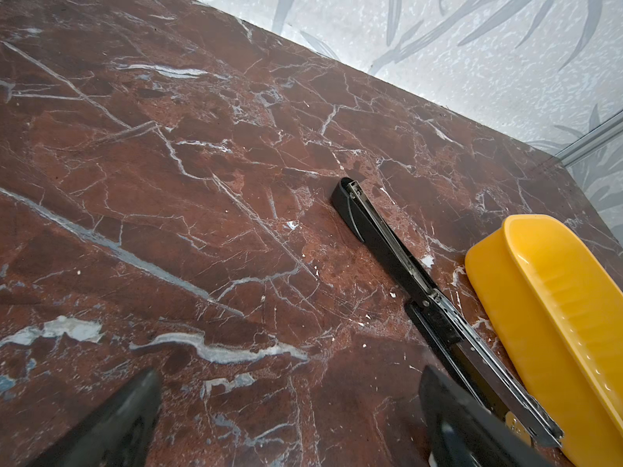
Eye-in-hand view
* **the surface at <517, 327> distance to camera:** 11.4 inches
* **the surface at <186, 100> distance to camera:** 11.3 inches
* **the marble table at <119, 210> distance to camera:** 7.8 inches
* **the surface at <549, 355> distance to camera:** 10.5 inches
